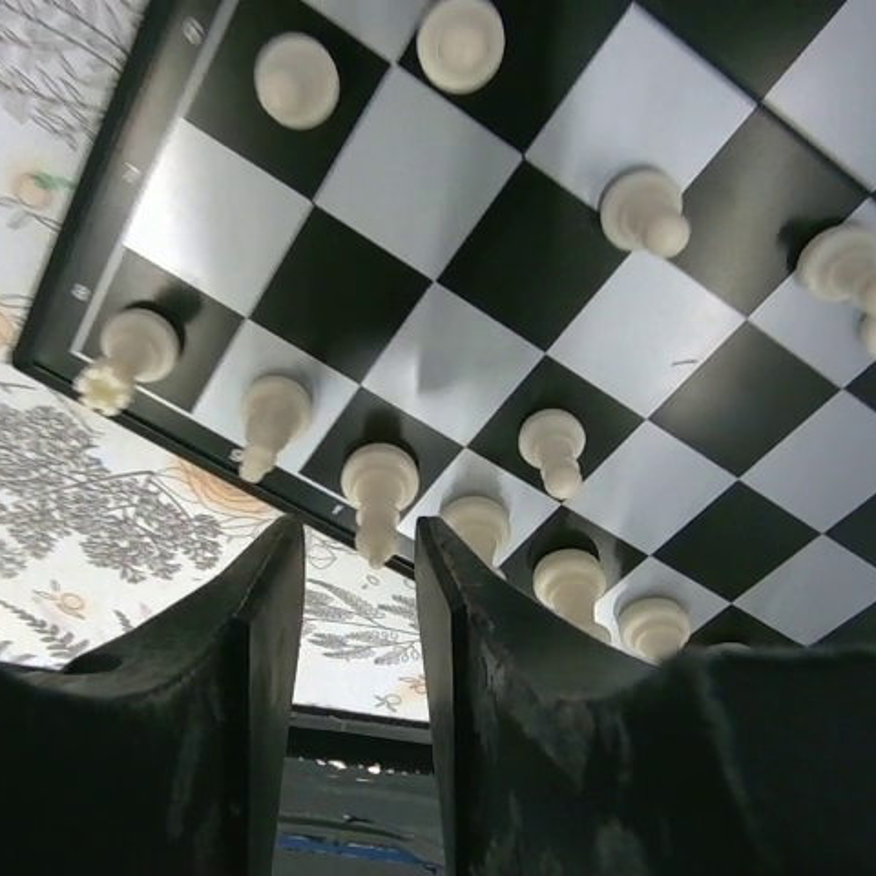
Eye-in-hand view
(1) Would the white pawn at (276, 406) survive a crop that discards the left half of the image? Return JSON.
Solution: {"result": "no"}
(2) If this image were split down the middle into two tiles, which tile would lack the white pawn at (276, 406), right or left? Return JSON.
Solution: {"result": "right"}
